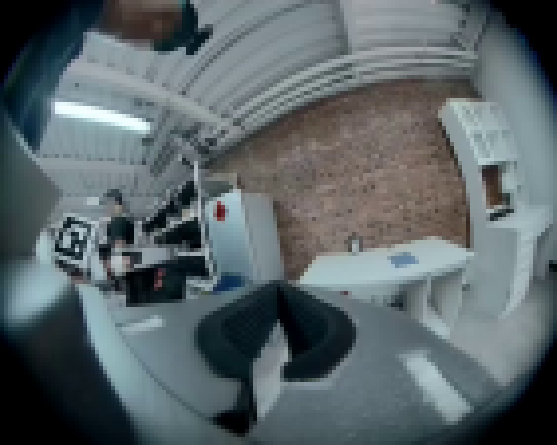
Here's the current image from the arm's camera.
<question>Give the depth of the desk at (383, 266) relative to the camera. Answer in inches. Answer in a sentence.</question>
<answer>Its depth is about 27.9 in.</answer>
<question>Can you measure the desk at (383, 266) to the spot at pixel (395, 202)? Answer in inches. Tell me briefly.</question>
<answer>About 25.5 in apart.</answer>
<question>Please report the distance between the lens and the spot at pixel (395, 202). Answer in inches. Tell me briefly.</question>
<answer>About 38.1 in from the camera.</answer>
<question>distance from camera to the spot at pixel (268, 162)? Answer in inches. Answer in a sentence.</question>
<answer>That's 60.8 in.</answer>
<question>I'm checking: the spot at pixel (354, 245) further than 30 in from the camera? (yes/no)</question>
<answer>yes</answer>
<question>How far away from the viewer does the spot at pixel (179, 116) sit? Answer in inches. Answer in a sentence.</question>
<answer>That's 50.1 in.</answer>
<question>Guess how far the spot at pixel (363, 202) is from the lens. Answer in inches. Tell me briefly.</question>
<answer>Maybe 43.6 in.</answer>
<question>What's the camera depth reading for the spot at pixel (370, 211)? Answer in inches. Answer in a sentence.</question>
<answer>It's roughly 42.7 in from the lens.</answer>
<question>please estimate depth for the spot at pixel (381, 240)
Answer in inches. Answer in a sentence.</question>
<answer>Its depth is about 41.1 in.</answer>
